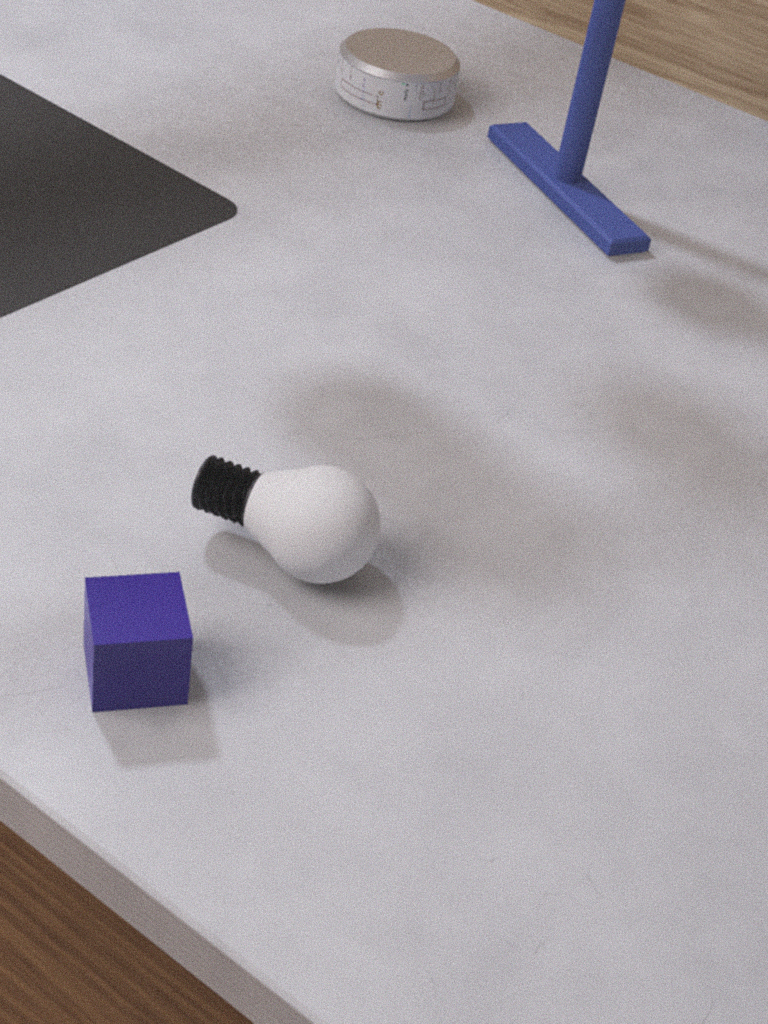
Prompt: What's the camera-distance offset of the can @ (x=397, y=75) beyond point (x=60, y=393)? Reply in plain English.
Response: Approximately 26.8 cm.

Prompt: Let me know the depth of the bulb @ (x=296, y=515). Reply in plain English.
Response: 61.2 cm, roughly.

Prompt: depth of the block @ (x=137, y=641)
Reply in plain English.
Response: Estimated at 55.0 cm.

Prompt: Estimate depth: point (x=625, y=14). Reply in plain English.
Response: Roughly 113.5 cm from the viewpoint.

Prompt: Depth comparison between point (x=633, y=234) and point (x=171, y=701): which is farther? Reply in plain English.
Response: The more distant is point (x=633, y=234).

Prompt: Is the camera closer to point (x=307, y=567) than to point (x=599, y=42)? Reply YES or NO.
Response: YES

